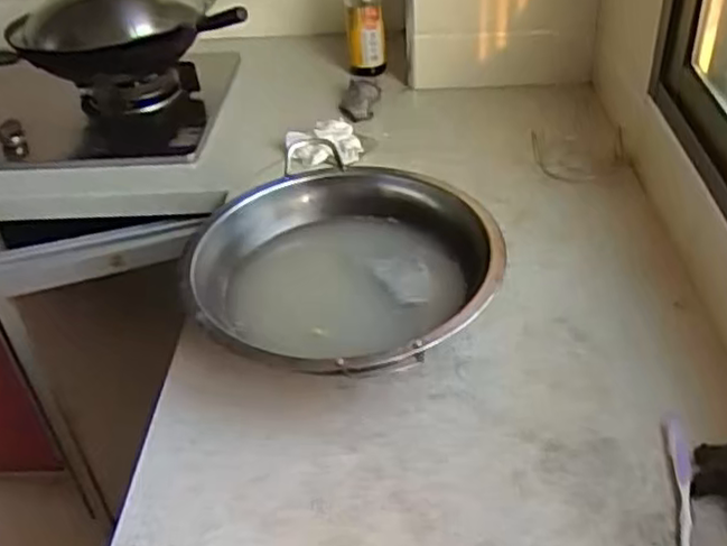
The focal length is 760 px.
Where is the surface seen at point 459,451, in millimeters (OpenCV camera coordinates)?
(90, 165, 717)

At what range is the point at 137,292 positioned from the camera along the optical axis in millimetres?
1192

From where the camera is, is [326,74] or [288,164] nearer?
[288,164]

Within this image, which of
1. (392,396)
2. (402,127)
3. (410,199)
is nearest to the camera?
(392,396)

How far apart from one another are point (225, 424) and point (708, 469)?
45.1 centimetres

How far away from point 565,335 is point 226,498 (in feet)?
1.297

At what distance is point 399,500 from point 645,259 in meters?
0.446

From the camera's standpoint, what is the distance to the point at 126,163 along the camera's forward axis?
1160 millimetres

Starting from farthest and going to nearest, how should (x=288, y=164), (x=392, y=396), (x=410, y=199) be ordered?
(x=288, y=164) → (x=410, y=199) → (x=392, y=396)

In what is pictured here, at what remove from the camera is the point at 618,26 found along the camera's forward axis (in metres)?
1.243

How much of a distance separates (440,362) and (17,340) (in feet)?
2.229

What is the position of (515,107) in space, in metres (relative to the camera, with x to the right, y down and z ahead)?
(0.260, -0.283, 1.268)

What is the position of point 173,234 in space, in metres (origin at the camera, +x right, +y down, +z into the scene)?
(-0.277, -0.057, 1.118)

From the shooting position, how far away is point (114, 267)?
111.9cm

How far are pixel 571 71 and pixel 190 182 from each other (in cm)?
69.8

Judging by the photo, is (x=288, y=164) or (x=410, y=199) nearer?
(x=410, y=199)

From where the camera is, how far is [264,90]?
4.629ft

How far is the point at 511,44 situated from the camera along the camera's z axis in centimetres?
125.6

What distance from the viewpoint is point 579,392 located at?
30.12 inches

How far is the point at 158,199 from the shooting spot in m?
1.120

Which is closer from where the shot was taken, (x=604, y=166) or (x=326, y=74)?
(x=604, y=166)

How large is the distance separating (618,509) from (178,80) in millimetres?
985

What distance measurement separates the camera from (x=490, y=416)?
29.41 inches
